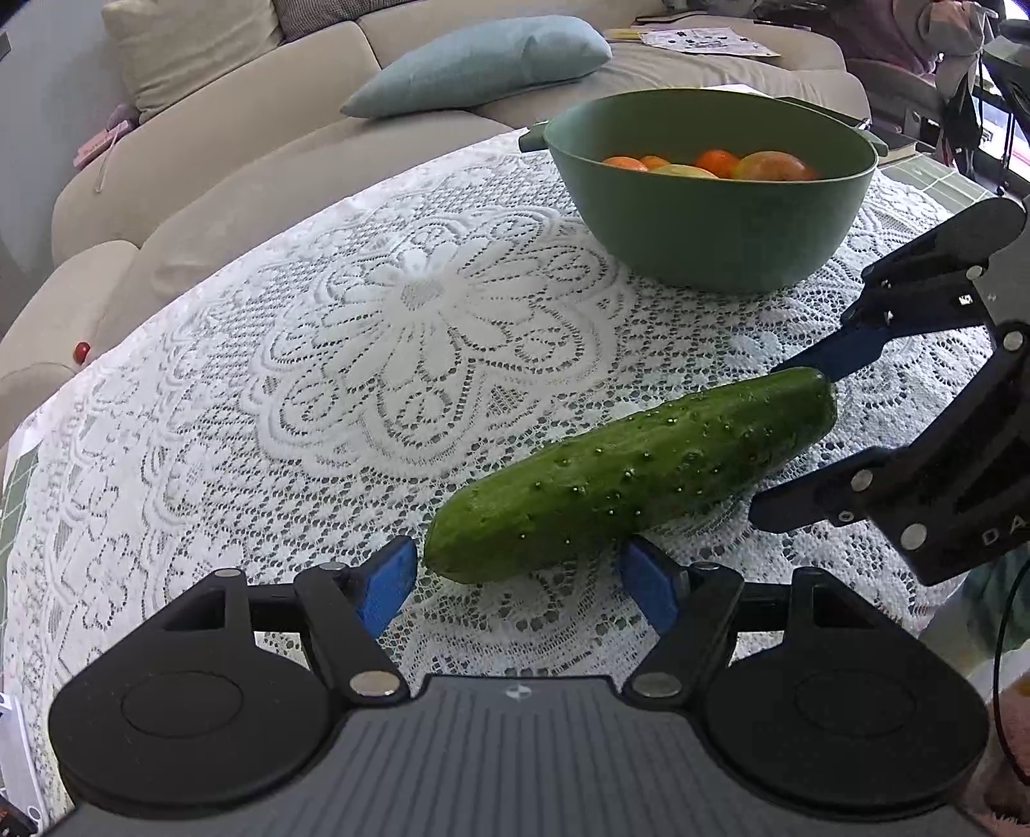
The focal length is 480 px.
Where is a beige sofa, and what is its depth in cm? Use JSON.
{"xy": [211, 154], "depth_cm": 83.7}
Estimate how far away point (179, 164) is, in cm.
81.0
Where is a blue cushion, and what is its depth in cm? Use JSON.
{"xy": [481, 62], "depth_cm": 59.5}
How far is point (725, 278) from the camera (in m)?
0.212
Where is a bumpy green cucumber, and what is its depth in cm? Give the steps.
Location: (634, 470)
Endpoints: (609, 421), (648, 530)
Size in pixels = sqrt((648 - 609)**2 + (530 - 421)**2) = 116 px
Real size ~ 3.8 cm
Depth = focal length * real size / size in pixels = 480 * 3.8 / 116 = 15.7 cm
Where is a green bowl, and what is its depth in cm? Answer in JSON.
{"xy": [709, 237], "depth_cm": 19.0}
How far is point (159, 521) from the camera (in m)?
0.221
